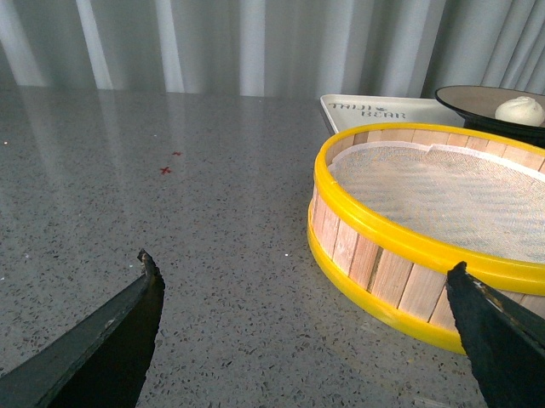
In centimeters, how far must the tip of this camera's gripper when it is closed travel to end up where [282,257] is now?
16.1

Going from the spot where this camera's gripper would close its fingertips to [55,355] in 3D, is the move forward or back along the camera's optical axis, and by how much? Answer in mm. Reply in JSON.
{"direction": "back", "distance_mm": 37}

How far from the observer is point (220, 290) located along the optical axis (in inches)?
9.06

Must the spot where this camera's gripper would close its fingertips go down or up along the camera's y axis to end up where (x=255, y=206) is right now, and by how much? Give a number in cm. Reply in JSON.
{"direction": "up", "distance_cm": 2.5}

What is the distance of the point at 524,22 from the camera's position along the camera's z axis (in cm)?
58.9

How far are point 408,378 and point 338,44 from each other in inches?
23.30

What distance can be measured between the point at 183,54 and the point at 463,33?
0.516 metres

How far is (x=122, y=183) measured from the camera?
1.158 ft

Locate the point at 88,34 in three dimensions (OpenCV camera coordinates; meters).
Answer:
(-0.332, -0.318, 0.610)

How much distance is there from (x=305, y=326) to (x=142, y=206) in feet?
0.628

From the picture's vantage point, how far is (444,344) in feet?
0.638

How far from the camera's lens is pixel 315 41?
63.8 cm

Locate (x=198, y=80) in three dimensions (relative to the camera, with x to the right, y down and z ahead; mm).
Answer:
(-145, -255, 668)

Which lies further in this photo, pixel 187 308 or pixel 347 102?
pixel 347 102

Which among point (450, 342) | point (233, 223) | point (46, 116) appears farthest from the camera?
point (46, 116)

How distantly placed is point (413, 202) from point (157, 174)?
261 mm

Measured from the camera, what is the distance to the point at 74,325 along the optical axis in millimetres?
202

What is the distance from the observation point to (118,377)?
0.076m

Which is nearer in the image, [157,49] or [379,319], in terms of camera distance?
[379,319]

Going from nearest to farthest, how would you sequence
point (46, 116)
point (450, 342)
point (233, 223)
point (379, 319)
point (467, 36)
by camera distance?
point (450, 342) → point (379, 319) → point (233, 223) → point (46, 116) → point (467, 36)

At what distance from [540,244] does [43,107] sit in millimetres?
688

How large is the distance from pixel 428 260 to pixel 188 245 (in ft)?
0.574

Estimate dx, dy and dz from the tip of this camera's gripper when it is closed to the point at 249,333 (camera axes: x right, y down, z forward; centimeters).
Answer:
(-2.2, 5.3, 10.0)

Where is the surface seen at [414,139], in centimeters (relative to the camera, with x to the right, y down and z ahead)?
(14.5, -7.1, 34.6)

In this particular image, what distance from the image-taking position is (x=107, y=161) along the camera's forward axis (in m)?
0.393

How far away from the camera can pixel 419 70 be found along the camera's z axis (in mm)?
645
